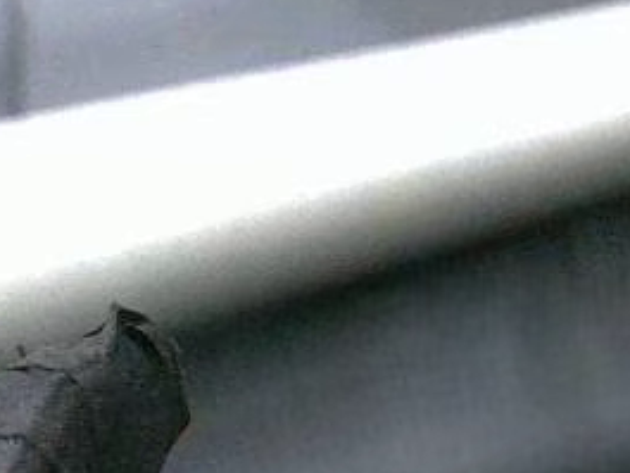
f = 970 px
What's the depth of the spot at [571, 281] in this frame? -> 19.4 centimetres
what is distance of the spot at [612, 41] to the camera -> 20.7 centimetres
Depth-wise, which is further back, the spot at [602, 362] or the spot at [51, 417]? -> the spot at [602, 362]
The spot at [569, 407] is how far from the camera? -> 17.1 centimetres
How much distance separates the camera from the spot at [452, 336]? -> 18.7 centimetres
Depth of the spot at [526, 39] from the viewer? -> 20.5 centimetres
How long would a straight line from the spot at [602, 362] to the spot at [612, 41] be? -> 7.4 centimetres
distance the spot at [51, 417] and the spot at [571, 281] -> 13.8 centimetres
